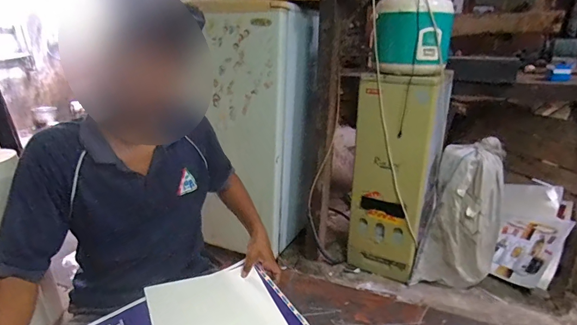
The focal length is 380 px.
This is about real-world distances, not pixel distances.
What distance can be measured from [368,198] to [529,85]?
0.89 meters

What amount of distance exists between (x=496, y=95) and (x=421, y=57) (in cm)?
73.7

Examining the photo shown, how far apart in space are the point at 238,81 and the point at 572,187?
1.53 metres

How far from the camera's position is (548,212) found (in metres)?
1.64

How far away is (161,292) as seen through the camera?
3.058 ft

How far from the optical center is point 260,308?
3.091 feet

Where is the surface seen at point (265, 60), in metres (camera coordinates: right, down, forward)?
(-0.085, -0.368, 1.376)

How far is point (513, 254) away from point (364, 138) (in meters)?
0.84

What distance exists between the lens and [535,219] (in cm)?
168.1

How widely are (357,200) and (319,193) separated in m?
0.16

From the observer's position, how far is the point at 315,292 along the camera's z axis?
1.46m

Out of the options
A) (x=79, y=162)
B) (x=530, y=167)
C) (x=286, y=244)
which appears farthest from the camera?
(x=530, y=167)

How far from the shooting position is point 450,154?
4.827 ft

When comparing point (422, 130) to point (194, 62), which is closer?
point (194, 62)

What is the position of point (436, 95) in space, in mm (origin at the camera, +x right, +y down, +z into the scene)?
(529, -239, 1377)

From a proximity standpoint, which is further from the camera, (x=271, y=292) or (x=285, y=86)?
(x=285, y=86)

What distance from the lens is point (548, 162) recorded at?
1.81 m

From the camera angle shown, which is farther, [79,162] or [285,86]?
[285,86]

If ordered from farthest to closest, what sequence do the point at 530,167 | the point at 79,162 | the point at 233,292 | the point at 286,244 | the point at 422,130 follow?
the point at 530,167
the point at 286,244
the point at 422,130
the point at 233,292
the point at 79,162

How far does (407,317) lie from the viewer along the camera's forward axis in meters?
1.36

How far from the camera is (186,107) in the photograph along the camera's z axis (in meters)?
0.90

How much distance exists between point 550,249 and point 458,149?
1.829 ft

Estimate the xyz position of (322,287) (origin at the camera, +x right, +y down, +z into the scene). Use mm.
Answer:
(131, 488, 1488)
